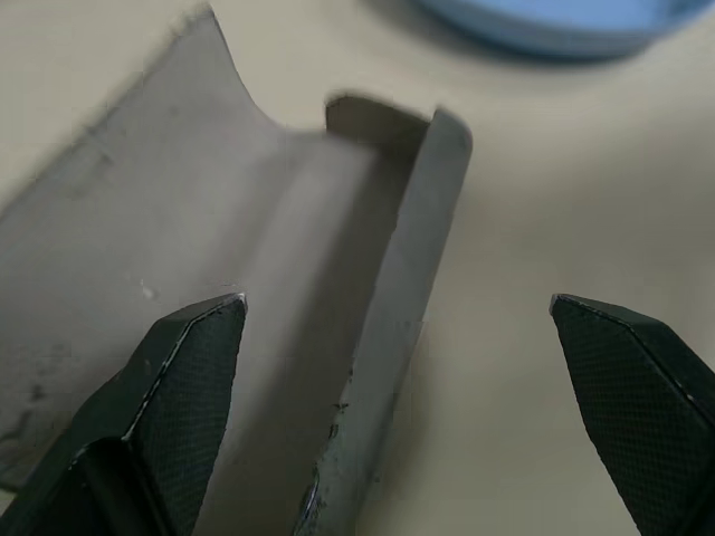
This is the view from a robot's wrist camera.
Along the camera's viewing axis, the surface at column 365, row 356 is 10 centimetres out.
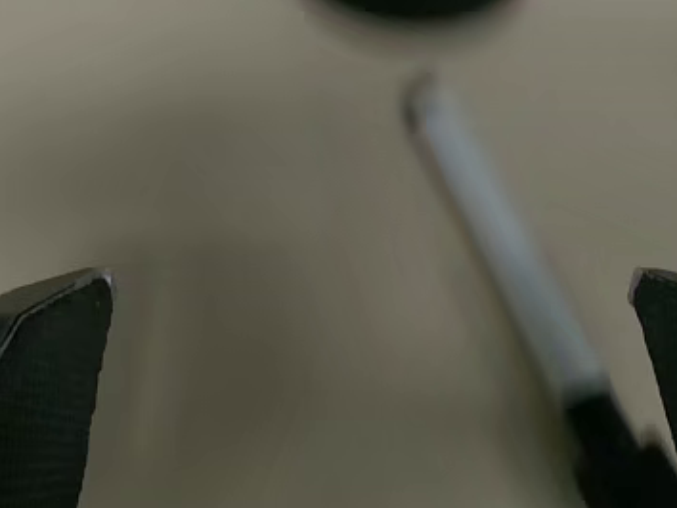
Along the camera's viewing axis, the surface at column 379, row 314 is 14 centimetres out.
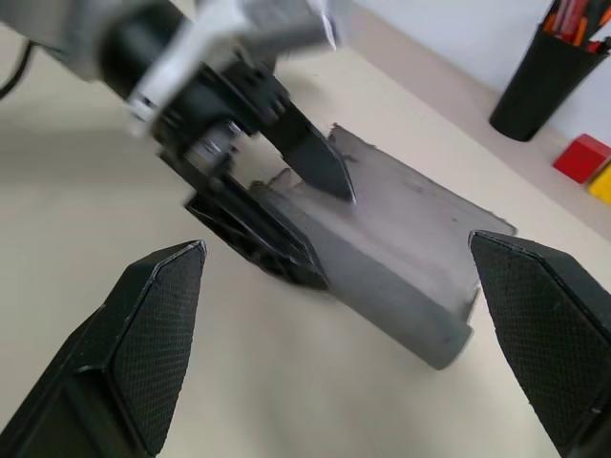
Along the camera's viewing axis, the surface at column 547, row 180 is 40 centimetres out.
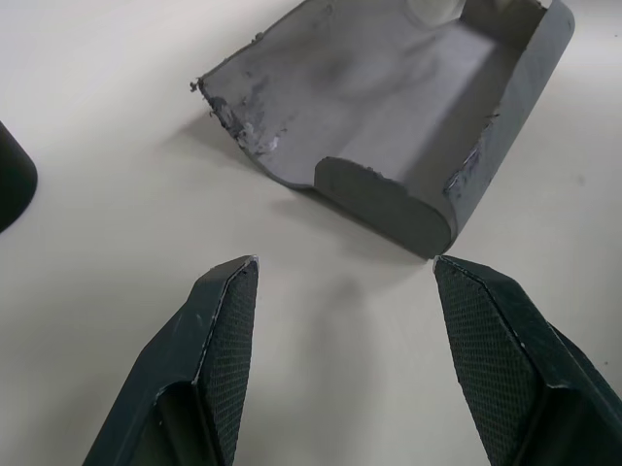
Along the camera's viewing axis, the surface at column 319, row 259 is 14 centimetres out.
